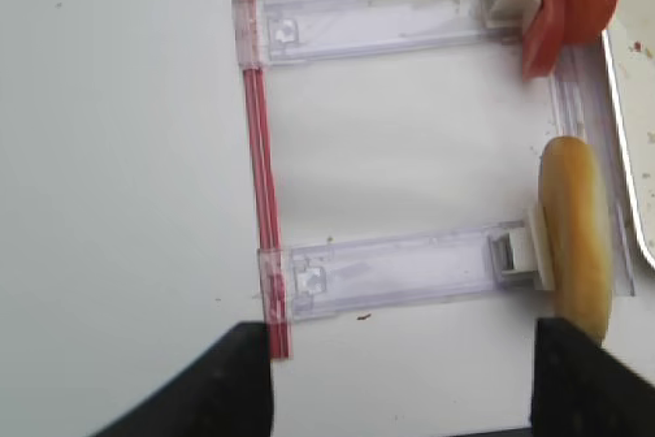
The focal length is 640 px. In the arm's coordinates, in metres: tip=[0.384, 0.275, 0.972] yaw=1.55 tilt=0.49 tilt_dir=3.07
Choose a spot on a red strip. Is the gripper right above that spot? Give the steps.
Red strip: pixel (260, 158)
Where the gripper would land: (385, 320)
Error right in the picture ≈ -0.067 m
Error up in the picture ≈ 0.087 m
Picture right, in the arm's axes = (cos(yaw), sin(yaw)) = (cos(1.55), sin(1.55)) = (0.021, 1.000)
Picture up, in the arm's axes = (-sin(yaw), cos(yaw)) = (-1.000, 0.021)
Move = error right × picture right + error up × picture up = -0.067 × (0.021, 1.000) + 0.087 × (-1.000, 0.021) = (-0.088, -0.065) m
Goal = tip + move = (0.384, 0.275) + (-0.088, -0.065) = (0.296, 0.210) m
Length of the move = √((-0.088)² + (-0.065)²) = 0.109 m
Lined up (within 0.02 m)? 0.109 ≥ 0.02, so no
